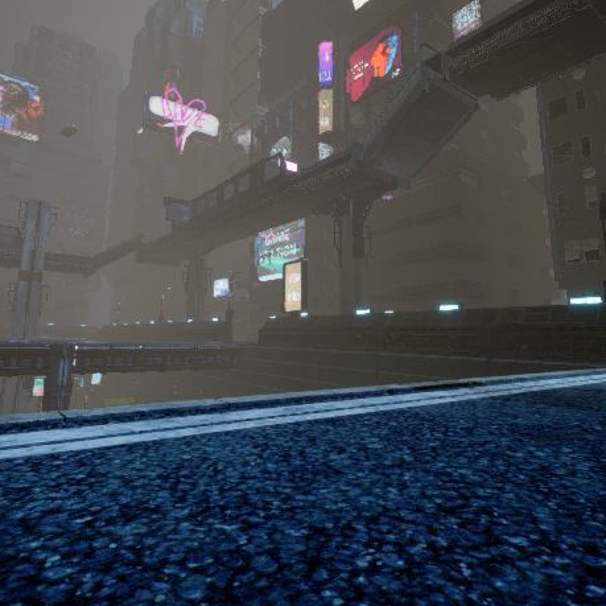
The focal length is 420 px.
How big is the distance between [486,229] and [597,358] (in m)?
20.0

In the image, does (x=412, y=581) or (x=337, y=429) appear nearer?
(x=412, y=581)

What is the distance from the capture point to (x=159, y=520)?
1.37 metres

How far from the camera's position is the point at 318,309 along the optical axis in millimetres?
45072

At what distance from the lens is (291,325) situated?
98.1ft

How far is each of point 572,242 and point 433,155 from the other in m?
9.64

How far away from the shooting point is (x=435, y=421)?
3.15m

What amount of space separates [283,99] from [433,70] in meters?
34.7

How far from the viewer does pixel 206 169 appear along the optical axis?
76526mm

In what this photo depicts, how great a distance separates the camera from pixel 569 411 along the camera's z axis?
3797 mm

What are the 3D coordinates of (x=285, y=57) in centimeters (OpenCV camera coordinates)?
(-224, -3107, 5027)

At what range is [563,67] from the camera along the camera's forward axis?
20.9 meters

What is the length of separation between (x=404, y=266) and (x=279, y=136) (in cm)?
2789

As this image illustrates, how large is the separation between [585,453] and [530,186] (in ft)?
144

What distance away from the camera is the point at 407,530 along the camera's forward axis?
4.55 ft

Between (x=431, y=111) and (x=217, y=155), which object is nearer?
(x=431, y=111)

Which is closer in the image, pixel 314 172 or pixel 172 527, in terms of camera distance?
pixel 172 527

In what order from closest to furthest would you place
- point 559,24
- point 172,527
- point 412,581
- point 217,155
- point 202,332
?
point 412,581 → point 172,527 → point 559,24 → point 202,332 → point 217,155

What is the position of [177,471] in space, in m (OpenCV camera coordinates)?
(-0.54, 0.71, 1.85)

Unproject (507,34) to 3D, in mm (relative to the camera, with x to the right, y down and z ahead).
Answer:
(9381, -12397, 18852)

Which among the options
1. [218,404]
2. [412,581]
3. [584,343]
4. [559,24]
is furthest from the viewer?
[559,24]

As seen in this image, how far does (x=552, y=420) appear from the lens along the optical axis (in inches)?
131

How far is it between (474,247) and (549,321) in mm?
17761
